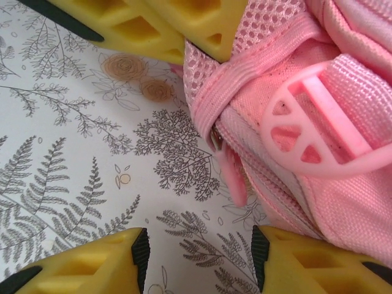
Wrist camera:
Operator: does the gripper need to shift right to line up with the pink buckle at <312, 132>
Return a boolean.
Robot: true
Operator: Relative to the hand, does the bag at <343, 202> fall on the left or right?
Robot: right
